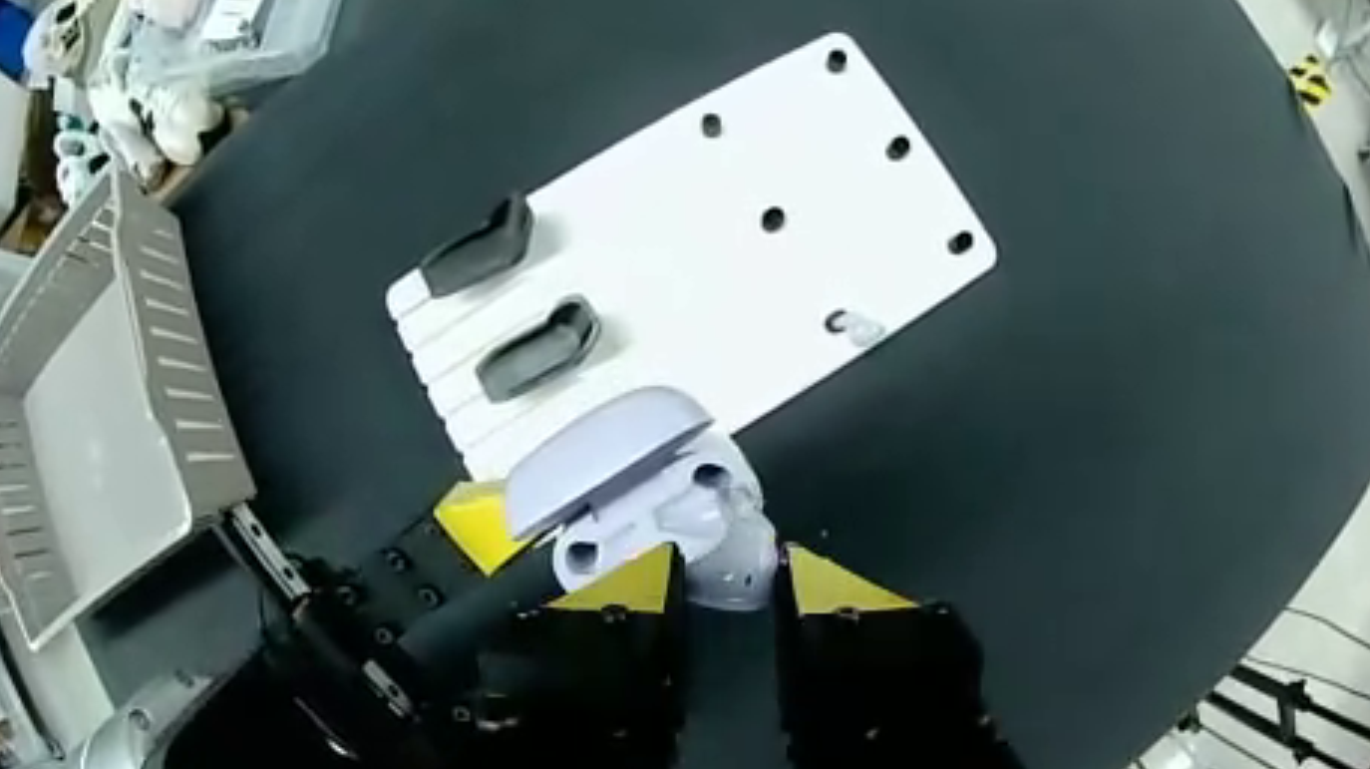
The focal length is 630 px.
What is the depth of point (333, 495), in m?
0.303
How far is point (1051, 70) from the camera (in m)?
0.346
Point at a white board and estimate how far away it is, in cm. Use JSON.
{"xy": [710, 246], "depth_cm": 31.6}
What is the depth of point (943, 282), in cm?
31.8
